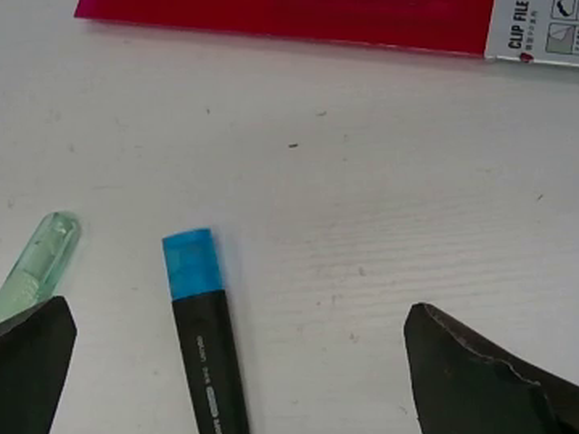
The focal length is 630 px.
Which side of the black marker at (206, 359), left or right, should a spoon go if it must sit between the black marker at (206, 359) and the green marker at (31, 267) in the picture?
=> left
If the camera were pointing due south, would the green marker at (31, 267) be west or east of the black marker at (206, 359)?
=> east
